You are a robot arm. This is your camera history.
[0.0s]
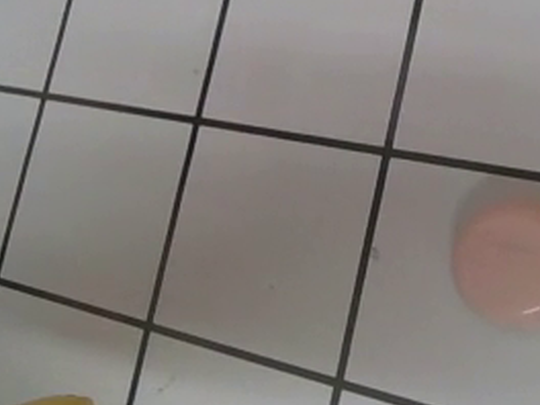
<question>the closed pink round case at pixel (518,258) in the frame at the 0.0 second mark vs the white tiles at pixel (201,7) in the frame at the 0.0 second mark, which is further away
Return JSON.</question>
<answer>{"result": "white tiles"}</answer>
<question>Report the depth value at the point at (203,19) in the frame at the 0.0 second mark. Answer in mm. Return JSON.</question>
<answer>{"result_mm": 402}</answer>
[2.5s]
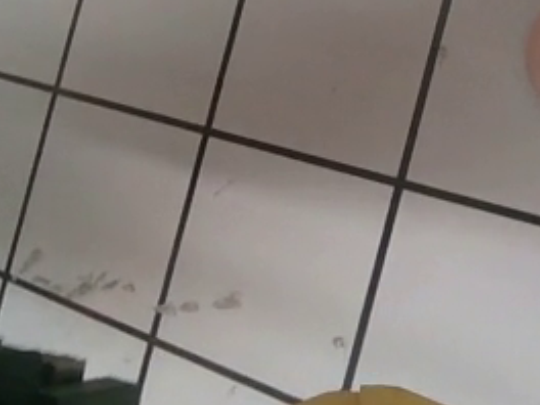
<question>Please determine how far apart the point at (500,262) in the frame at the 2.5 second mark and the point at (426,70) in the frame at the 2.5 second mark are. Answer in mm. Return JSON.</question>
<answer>{"result_mm": 83}</answer>
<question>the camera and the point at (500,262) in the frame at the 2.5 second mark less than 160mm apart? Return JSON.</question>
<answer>{"result": false}</answer>
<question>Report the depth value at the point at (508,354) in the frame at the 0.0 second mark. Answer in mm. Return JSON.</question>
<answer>{"result_mm": 314}</answer>
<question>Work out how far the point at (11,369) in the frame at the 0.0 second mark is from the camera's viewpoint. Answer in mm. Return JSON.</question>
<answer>{"result_mm": 427}</answer>
